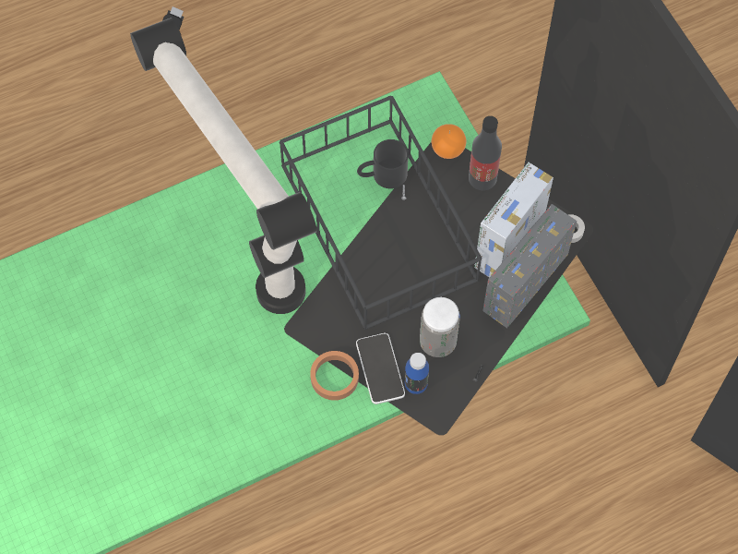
The mug at (387, 164) lies at roughly 3.4 meters from the camera.
The bottle at (485, 156) is at a depth of 3.2 meters.
In this photo, of the jar at (439, 327) and the spot at (517, 164), the more distant one is the spot at (517, 164).
